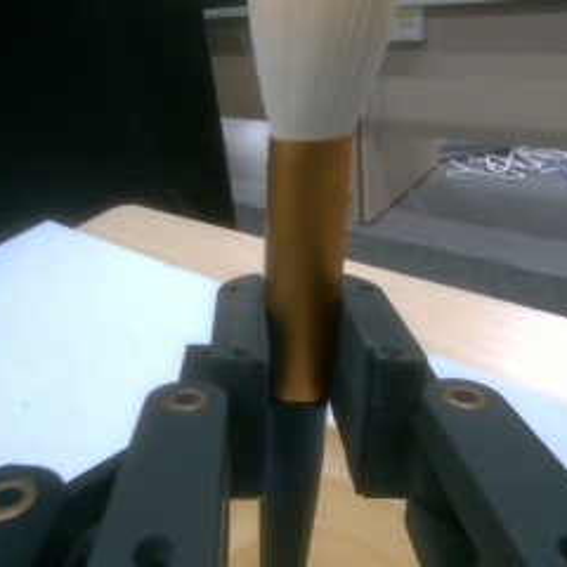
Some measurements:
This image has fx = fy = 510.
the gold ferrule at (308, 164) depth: 3 inches
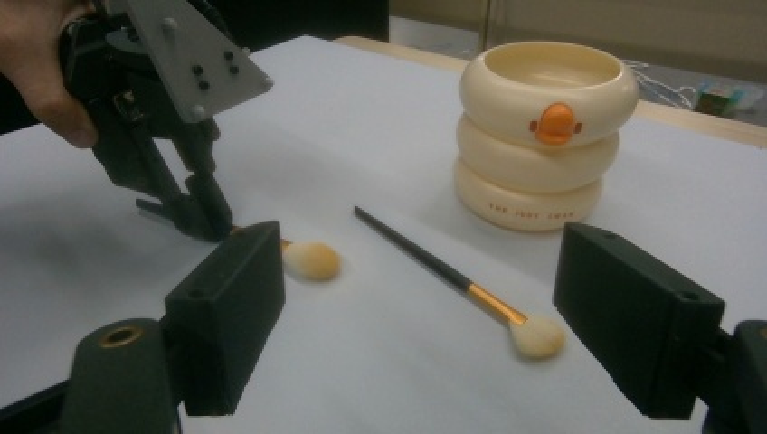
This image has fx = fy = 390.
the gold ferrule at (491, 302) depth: 8 inches
